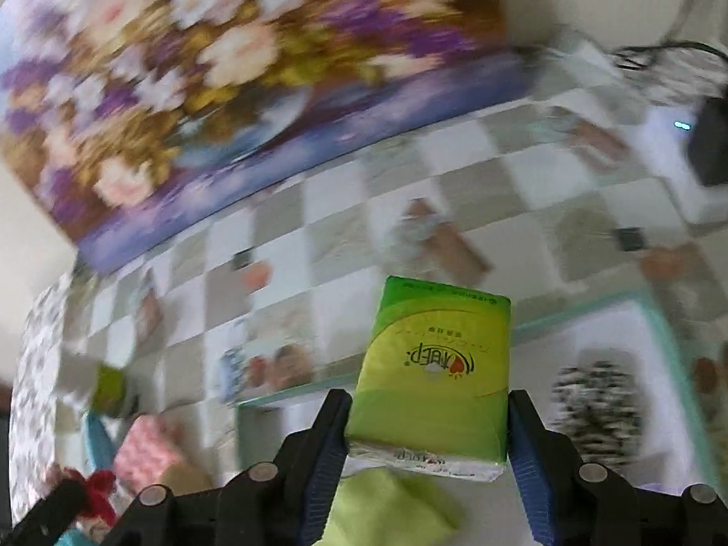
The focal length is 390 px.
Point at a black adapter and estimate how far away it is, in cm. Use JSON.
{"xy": [725, 132], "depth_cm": 18.8}
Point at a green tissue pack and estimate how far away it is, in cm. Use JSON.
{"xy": [432, 388], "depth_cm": 10.5}
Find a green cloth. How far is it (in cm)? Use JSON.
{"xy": [389, 522], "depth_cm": 20.5}
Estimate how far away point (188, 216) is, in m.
0.390
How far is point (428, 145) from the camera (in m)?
0.355
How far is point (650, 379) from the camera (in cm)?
22.2
